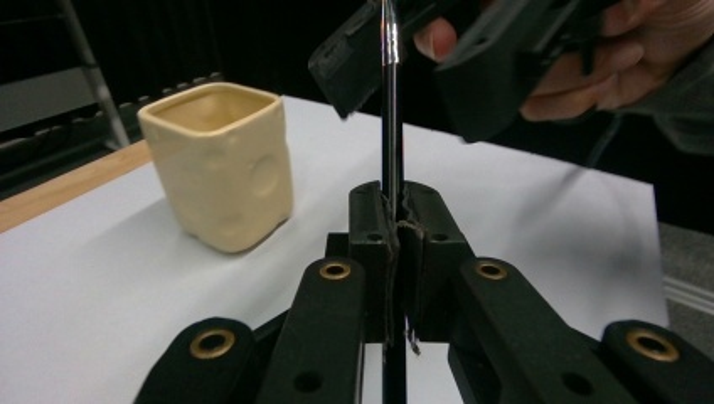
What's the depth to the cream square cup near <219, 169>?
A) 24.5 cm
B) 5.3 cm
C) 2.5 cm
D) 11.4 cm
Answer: A
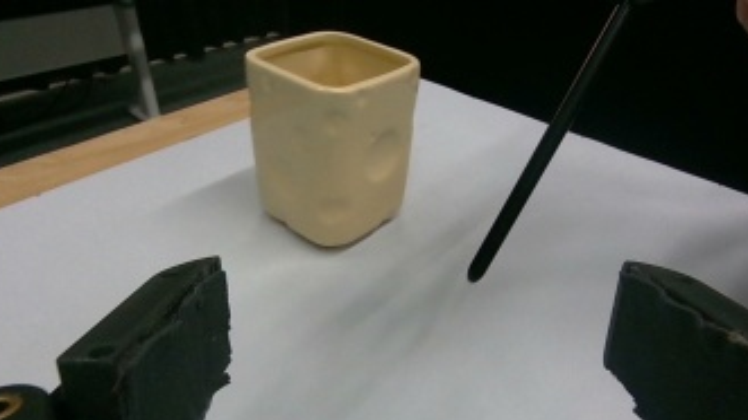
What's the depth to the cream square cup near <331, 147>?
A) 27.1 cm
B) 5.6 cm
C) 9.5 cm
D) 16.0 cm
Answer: A
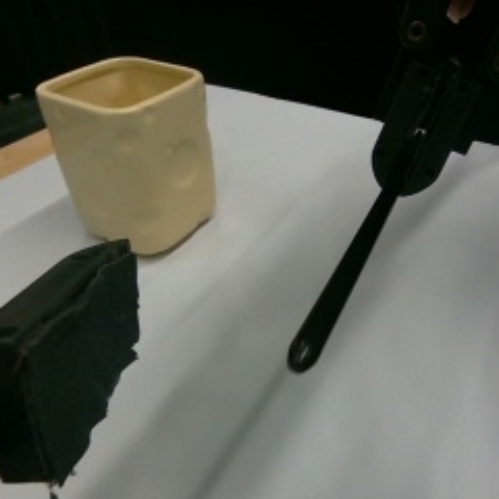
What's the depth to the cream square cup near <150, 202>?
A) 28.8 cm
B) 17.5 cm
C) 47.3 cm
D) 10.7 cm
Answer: A
